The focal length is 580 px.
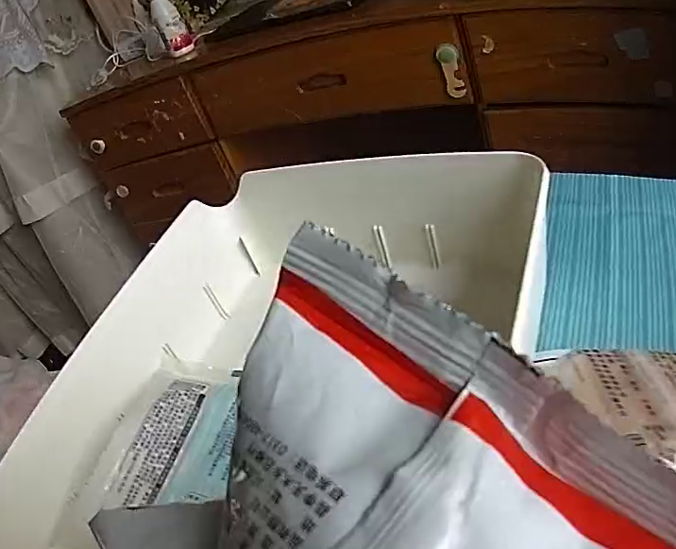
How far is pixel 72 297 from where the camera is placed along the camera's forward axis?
141.5cm

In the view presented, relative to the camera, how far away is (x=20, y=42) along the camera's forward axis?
111.1cm

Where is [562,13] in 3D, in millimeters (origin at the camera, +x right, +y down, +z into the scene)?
(315, -391, 729)

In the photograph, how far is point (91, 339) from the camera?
0.321 meters

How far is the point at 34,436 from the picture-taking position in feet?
0.904

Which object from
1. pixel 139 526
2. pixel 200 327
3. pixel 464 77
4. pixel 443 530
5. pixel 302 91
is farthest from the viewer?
pixel 302 91

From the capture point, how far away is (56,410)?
0.291 m

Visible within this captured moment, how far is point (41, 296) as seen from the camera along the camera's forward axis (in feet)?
4.672

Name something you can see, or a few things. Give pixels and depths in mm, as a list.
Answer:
- bin (531, 253): 257 mm

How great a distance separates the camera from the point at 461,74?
850mm

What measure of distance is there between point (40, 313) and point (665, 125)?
59.74 inches

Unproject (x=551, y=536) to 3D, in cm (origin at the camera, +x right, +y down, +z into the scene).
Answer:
(3.4, 3.9, 7.8)

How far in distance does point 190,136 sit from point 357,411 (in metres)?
1.078

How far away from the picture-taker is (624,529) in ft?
0.252

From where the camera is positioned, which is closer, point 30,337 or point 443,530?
point 443,530

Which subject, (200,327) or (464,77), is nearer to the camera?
(200,327)

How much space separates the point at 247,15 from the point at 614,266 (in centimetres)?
89.4

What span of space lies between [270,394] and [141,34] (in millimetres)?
1333
